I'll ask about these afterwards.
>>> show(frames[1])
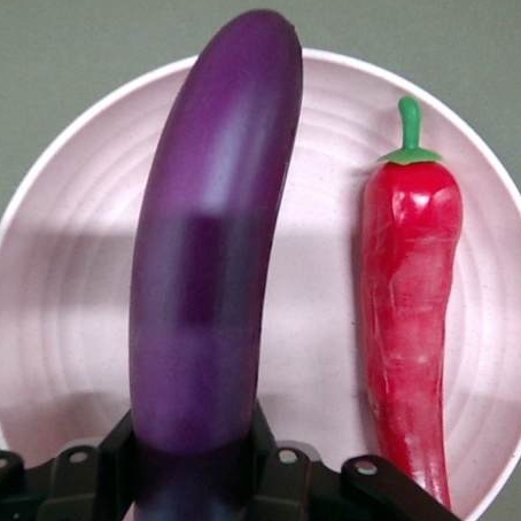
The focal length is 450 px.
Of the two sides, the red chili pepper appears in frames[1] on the right.
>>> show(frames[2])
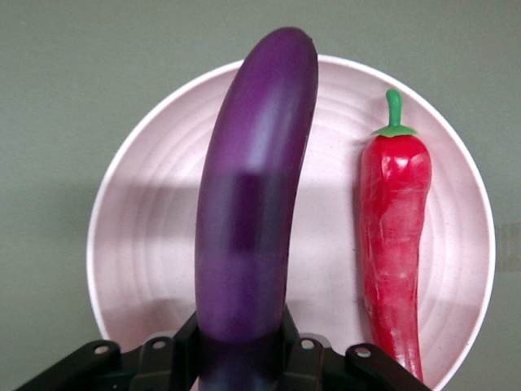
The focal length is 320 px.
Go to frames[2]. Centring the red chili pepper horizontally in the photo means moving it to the left.
